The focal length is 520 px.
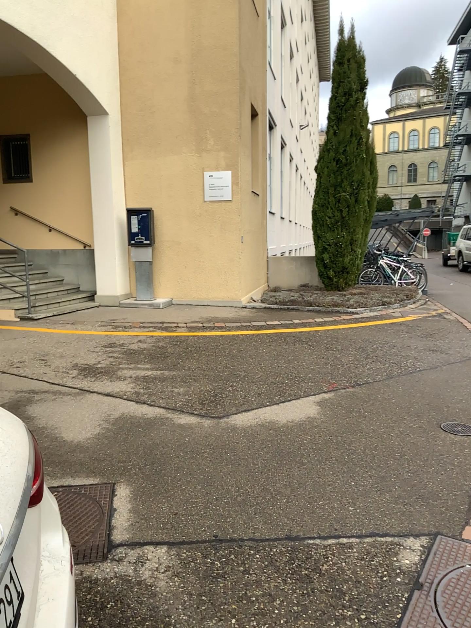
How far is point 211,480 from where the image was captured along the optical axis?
124 inches

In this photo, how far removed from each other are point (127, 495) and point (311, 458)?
1.22 metres

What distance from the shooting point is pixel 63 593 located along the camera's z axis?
1.59 metres

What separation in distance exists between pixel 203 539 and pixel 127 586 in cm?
46

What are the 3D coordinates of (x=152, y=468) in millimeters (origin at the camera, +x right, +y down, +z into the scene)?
(-518, 1015, 3283)

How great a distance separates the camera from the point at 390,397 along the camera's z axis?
4707mm

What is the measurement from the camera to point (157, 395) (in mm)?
4824

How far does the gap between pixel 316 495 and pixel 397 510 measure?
1.45ft

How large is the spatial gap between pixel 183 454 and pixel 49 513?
1.81m

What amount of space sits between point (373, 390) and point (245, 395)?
3.96 ft

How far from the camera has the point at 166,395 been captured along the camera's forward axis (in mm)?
4832

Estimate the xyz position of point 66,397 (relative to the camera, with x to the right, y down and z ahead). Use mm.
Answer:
(-1520, 816, 4715)

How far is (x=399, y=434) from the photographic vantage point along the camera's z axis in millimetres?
3871

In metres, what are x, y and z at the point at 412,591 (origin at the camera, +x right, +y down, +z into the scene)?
(0.76, 1.21, 2.23)

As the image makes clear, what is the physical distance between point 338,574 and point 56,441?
2.14m

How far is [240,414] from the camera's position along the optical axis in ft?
14.2

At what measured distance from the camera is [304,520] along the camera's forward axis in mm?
2740

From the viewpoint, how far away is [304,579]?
2291 millimetres
